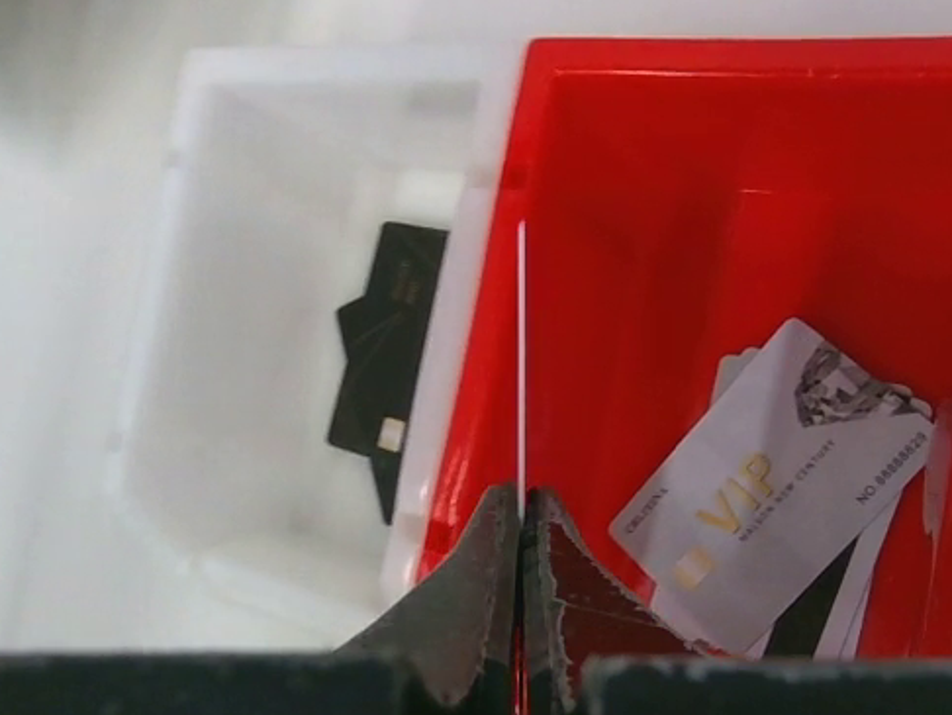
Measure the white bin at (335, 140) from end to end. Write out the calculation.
Actual size ≈ 17.4 cm
Opposite edges: (247, 603), (356, 49)
Size in the image = sqrt((356 - 247)^2 + (603 - 49)^2) = 565 px
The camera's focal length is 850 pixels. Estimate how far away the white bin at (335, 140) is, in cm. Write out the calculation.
Depth = focal length * actual size / size in the image = 850 * 17.4 / 565 = 26.2 cm
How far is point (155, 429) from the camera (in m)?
0.264
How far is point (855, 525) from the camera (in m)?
0.230
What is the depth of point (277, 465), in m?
0.315
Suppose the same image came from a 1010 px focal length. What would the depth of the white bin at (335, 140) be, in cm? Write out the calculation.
Depth = focal length * actual size / size in the image = 1010 * 17.4 / 565 = 31.1 cm
